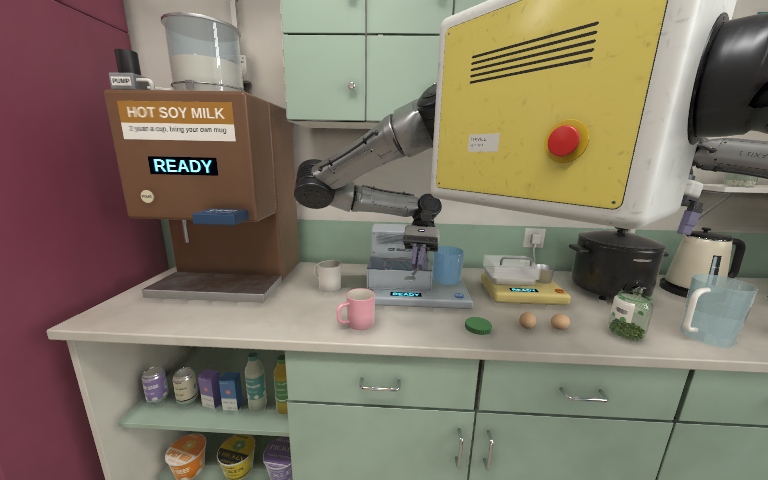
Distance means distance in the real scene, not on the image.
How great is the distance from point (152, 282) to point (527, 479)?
54.44 inches

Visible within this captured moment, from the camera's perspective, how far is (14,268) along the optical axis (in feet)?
2.743

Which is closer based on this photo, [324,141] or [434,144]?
[434,144]

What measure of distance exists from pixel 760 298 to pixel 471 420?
115.7cm

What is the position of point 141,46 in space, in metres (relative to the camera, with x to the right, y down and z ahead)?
(-0.921, -0.735, 1.180)

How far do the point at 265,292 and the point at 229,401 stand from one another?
0.416 meters

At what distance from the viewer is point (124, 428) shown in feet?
3.432

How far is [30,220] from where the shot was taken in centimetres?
86.9

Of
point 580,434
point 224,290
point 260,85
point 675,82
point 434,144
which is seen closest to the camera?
point 675,82

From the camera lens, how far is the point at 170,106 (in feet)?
2.773

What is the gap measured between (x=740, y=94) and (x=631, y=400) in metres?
0.821

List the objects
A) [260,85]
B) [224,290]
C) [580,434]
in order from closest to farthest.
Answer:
[580,434]
[224,290]
[260,85]

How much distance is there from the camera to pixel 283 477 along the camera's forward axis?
117.0 centimetres

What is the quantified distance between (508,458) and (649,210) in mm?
867

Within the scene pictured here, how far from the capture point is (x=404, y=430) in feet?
2.867

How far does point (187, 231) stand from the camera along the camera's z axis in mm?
1021

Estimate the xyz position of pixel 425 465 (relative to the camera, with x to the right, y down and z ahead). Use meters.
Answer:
(0.121, 0.655, 0.903)

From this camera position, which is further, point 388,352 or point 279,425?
point 279,425

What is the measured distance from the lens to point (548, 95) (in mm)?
362

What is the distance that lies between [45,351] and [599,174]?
1.419 metres

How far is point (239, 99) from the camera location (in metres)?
0.833

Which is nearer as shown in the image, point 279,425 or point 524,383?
point 524,383

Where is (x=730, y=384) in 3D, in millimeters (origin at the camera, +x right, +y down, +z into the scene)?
(880, 367, 789)
